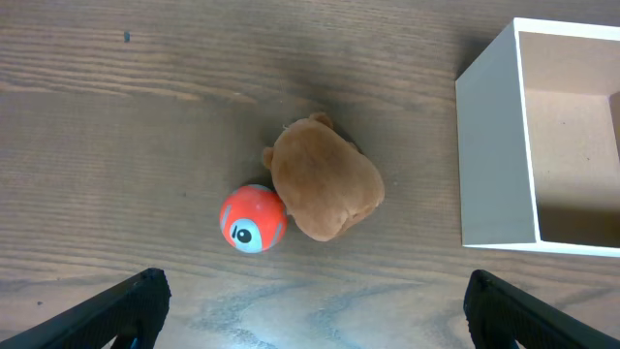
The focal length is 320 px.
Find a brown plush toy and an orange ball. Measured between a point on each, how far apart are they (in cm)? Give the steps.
Brown plush toy: at (327, 183), depth ~ 23.7 cm
Orange ball: at (253, 213), depth ~ 25.6 cm
Offset in the image plane ~ 6.5 cm
Depth offset = 25.6 - 23.7 = 1.9 cm
Straight-line distance = sqrt(offset in the image plane**2 + depth offset**2) = sqrt(6.5**2 + 1.9**2) = 6.8 cm
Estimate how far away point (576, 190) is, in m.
0.334
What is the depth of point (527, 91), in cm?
35.7
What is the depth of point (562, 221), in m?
0.325
